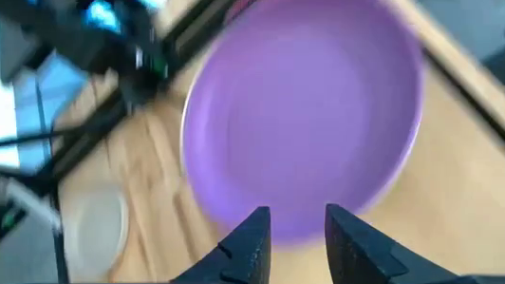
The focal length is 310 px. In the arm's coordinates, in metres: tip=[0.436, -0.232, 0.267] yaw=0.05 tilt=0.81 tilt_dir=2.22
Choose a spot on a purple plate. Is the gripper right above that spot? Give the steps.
Purple plate: at (302, 117)
Going straight down, the gripper lands at: (407, 244)
Offset right in the picture: about -0.048 m
Offset up in the picture: about 0.096 m
Picture right, in the arm's axes = (cos(yaw), sin(yaw)) = (cos(0.05), sin(0.05)) = (0.999, 0.050)
Picture up, in the arm's axes = (-sin(yaw), cos(yaw)) = (-0.050, 0.999)
Move = offset right * picture right + offset up * picture up = -0.048 * (0.999, 0.050) + 0.096 * (-0.050, 0.999) = (-0.053, 0.094) m
New position = tip + move = (0.436, -0.232) + (-0.053, 0.094) = (0.383, -0.138) m
Length of the move = sqrt((-0.053)^2 + 0.094^2) = 0.108 m
Lined up (within 0.02 m)? 0.108 >= 0.02, so no
